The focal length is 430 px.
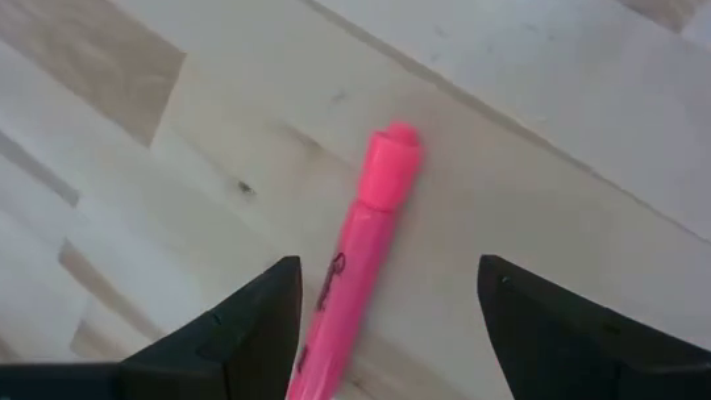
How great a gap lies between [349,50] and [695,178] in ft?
0.383

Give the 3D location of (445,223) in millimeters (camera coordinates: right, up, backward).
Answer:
(32, -8, -154)

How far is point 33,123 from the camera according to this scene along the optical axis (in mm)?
211

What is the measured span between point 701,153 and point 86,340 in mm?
284

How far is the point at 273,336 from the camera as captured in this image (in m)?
0.079

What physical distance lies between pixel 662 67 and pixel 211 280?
18.6cm

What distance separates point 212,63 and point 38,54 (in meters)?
0.101

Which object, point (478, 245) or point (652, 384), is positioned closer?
point (652, 384)

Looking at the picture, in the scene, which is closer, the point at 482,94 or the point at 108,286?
the point at 482,94

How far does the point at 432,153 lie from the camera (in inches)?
5.92

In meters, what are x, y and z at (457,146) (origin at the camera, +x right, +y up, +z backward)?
(0.035, 0.018, -0.148)

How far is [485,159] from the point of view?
14.5 centimetres

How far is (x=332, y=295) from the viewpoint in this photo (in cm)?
15.6

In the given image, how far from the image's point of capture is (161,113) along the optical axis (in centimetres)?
18.5

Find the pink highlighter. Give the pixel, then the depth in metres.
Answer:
(350, 280), 0.152 metres

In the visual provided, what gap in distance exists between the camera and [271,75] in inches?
6.48

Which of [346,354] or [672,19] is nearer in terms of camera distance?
[672,19]

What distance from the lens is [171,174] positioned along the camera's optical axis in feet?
0.620
